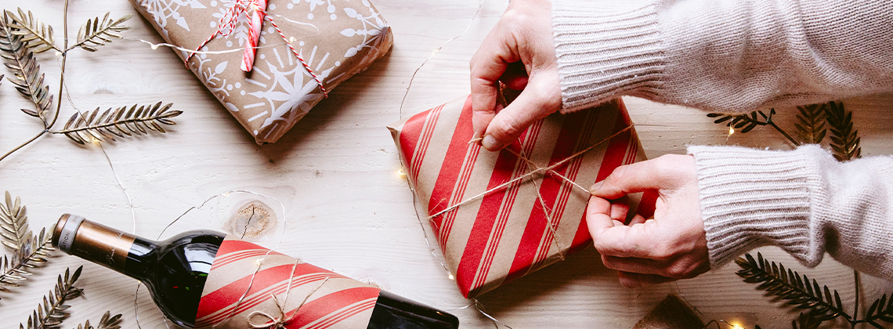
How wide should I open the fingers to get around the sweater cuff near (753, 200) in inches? Approx. 3.9 inches
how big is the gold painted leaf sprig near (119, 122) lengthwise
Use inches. Approx. 4.9 inches
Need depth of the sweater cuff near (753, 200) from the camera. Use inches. Approx. 16.5 inches
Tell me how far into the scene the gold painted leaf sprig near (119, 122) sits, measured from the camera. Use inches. Approx. 20.6 inches
